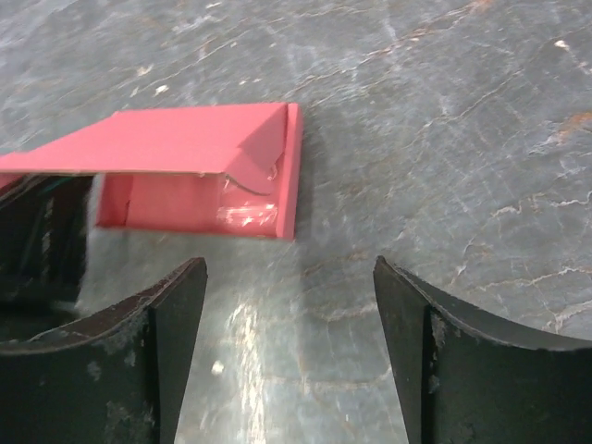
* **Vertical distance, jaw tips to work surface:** 7.5 cm
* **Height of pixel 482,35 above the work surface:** 0.0 cm
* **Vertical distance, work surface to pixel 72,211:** 5.8 cm
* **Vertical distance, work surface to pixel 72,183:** 6.0 cm
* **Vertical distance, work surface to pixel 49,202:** 7.3 cm
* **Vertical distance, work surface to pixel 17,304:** 8.6 cm
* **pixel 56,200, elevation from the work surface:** 6.9 cm
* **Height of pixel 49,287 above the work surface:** 7.3 cm
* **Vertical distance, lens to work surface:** 22.1 cm
